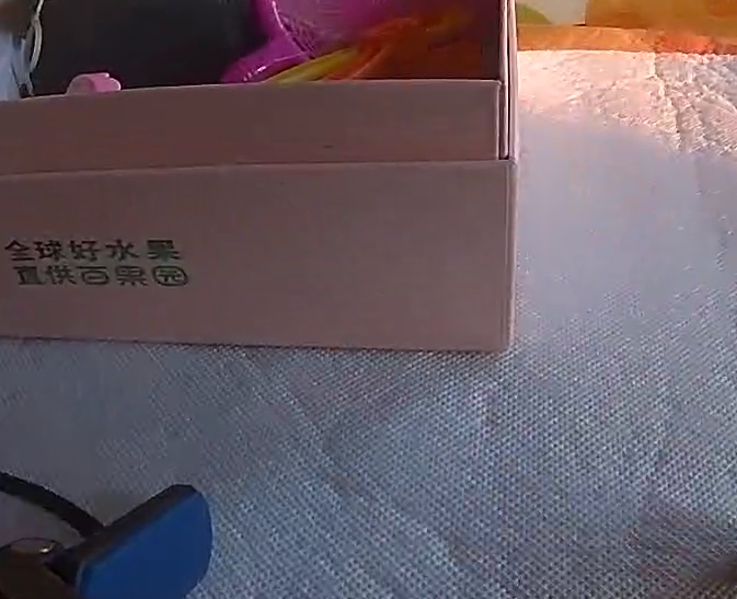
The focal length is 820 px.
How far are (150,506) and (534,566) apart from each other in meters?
0.071

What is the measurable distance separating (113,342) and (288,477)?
6.7 cm

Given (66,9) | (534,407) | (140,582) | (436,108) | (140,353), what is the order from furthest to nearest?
(66,9), (140,353), (534,407), (436,108), (140,582)

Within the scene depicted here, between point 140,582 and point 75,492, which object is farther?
point 75,492

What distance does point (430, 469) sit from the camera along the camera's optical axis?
16.5 cm

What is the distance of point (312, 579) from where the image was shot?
0.147m

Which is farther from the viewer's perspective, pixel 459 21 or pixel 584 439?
pixel 459 21

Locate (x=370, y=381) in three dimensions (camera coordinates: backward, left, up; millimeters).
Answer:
(-187, 0, -19)

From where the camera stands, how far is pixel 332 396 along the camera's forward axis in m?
0.184

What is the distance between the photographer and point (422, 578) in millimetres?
145

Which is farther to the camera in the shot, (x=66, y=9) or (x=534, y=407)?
(x=66, y=9)

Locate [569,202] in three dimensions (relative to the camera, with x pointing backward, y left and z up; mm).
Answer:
(-241, -61, 30)

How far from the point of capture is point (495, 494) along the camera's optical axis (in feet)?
0.521

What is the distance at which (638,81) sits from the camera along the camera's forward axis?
309 millimetres

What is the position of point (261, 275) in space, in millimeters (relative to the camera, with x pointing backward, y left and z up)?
(-184, 24, 5)

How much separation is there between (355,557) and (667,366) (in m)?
0.086

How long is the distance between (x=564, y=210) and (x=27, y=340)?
6.23 inches

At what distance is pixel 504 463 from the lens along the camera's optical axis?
165 millimetres

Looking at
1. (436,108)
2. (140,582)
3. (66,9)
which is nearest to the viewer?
(140,582)

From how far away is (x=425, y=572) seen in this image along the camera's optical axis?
0.478 feet

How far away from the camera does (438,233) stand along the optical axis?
171 mm

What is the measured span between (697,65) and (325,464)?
25.3 centimetres

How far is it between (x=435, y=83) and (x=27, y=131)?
0.090m
